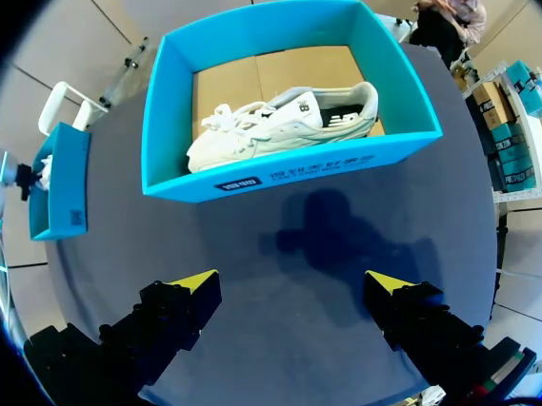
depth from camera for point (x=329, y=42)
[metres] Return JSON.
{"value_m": 0.32}
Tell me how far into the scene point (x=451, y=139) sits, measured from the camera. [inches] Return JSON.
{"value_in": 11}
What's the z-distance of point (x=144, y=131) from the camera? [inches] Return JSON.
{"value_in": 8}
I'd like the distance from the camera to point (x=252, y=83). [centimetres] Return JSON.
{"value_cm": 34}
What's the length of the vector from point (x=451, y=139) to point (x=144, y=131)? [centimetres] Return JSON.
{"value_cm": 57}
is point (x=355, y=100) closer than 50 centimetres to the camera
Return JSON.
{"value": true}
